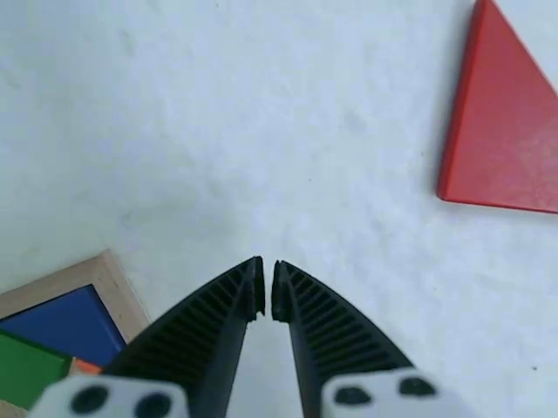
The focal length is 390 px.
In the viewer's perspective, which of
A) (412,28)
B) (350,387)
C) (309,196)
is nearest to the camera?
(350,387)

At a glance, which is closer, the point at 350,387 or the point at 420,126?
the point at 350,387

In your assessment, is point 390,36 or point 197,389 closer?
point 197,389

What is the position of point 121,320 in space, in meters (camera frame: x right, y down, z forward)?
(-0.064, 0.049, 0.167)

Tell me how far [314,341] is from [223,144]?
3.19 inches

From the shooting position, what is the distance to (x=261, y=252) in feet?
0.515

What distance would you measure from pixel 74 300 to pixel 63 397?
103 millimetres

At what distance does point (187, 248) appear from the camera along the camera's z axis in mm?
161

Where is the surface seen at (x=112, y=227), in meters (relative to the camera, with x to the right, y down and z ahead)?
(-0.066, 0.010, 0.163)

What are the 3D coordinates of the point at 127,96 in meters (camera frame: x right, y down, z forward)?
(-0.053, -0.039, 0.145)

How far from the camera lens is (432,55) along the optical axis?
0.128 m

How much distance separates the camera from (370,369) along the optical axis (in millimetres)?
82

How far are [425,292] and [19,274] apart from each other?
0.174 meters

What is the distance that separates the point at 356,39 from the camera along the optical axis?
0.129 metres

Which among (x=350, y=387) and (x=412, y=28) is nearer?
(x=350, y=387)

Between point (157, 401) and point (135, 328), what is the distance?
10.7cm

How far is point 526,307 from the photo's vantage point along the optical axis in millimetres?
149

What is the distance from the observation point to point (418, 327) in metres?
0.158

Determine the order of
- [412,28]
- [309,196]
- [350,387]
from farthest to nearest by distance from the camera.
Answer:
[309,196] > [412,28] > [350,387]

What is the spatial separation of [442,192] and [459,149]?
0.015 m

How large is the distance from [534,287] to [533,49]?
0.084 metres

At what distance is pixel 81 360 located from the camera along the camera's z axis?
0.168 m

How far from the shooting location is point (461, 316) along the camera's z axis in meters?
0.153
